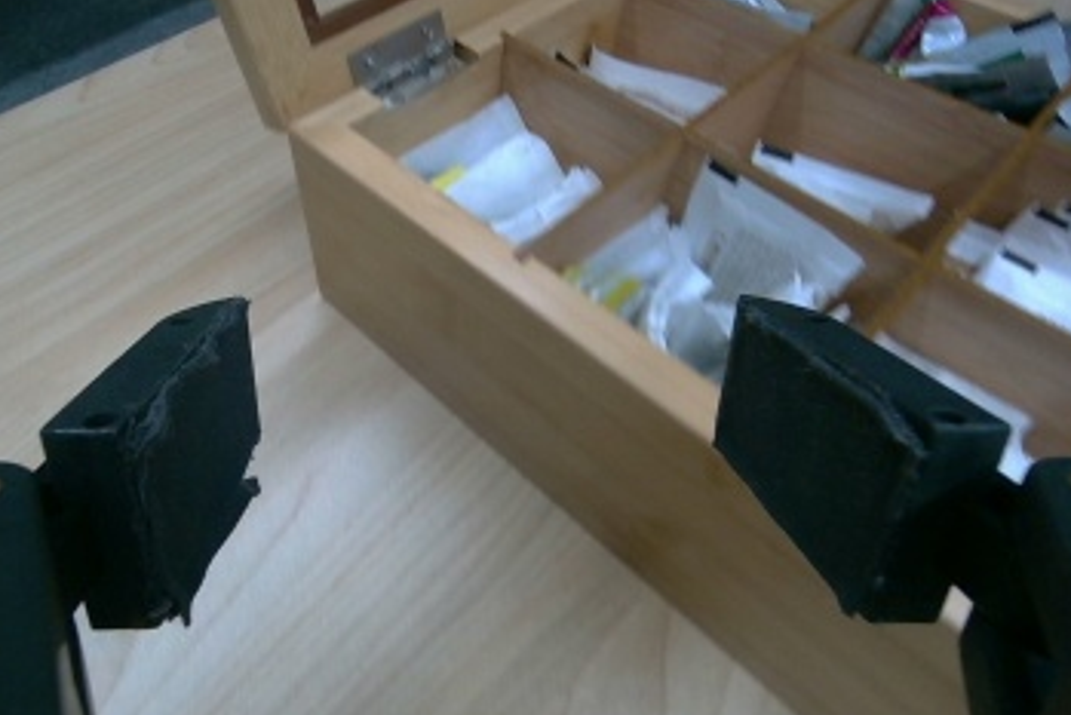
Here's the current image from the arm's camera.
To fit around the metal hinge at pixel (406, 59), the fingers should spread 2.0 cm.
